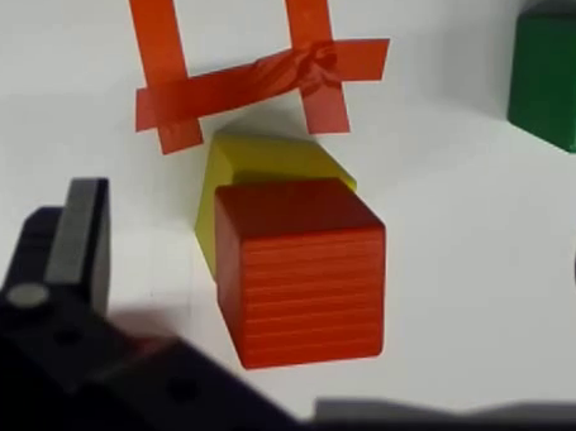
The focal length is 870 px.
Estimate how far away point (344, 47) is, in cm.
37.4
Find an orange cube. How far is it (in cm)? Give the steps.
Pixel: (300, 235)
Endpoints: (295, 181), (308, 362)
Apparent span = √((308 - 295)² + (362 - 181)²) = 181 px
Actual span ≈ 6.4 cm
Depth = focal length · actual span / apparent span = 870 · 6.4 / 181 = 30.8 cm
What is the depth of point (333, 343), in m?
0.29
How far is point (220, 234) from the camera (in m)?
0.32
